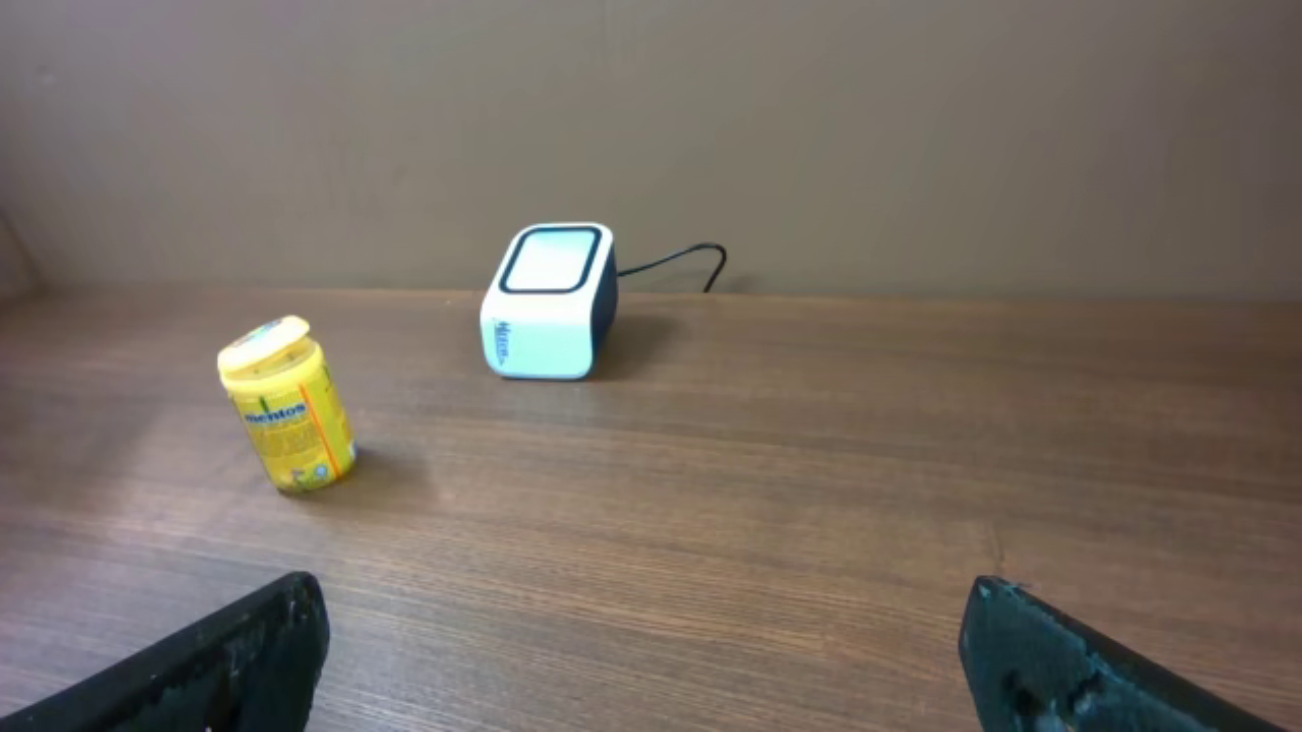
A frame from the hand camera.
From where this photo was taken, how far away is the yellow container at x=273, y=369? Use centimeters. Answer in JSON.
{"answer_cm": 38.3}
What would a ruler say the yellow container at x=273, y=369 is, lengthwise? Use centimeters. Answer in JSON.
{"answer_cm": 10.2}
